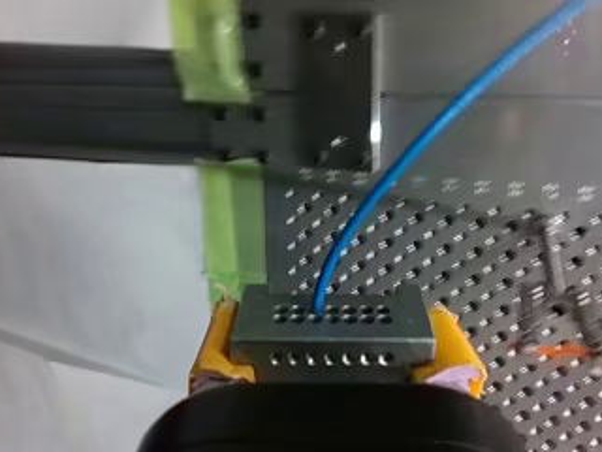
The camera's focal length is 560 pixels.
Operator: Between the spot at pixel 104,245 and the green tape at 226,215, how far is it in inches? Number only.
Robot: 4.9
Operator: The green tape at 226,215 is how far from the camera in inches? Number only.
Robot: 17.0
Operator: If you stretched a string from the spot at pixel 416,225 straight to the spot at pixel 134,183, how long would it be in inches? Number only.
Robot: 8.8
